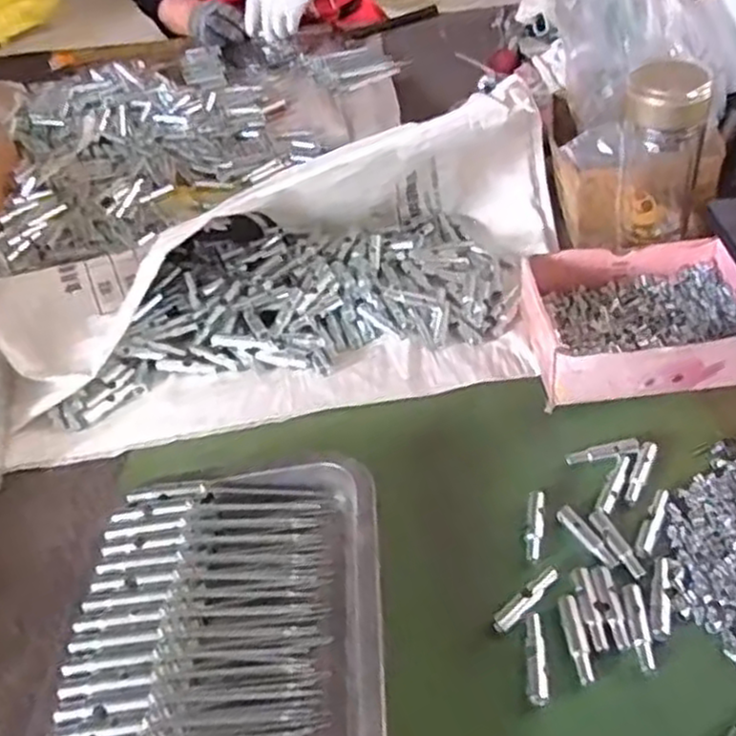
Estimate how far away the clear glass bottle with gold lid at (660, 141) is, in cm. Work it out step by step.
Edge pixels: (672, 57), (660, 243)
Real size ≈ 15.1 cm
Size in pixels = √((672 − 660)² + (243 − 57)²) = 186 px
Focal length ≈ 720 px
Depth = focal length × real size / size in pixels = 720 × 15.1 / 186 = 58.5 cm
